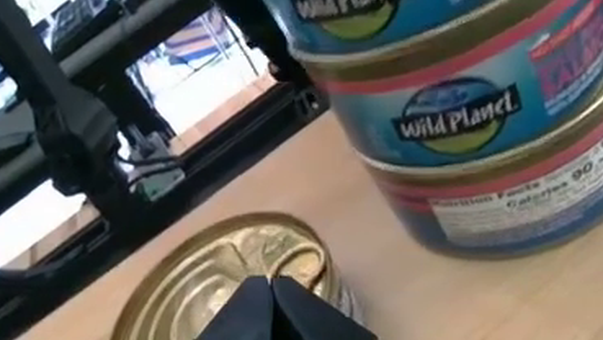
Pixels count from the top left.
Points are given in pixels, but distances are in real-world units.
Measure pixel (343, 277) to pixel (159, 219), straight line. Round it.
=> 0.45 m
Let me know the depth of pixel (579, 329). Round it.
=> 0.15 m
Quick one: depth of pixel (370, 161)? Round it.
=> 0.17 m
Please report the distance between the lens and pixel (250, 152). Round it.
=> 0.64 m
Which is closer to where the photo was taken from, pixel (159, 219) or pixel (205, 267)?
=> pixel (205, 267)
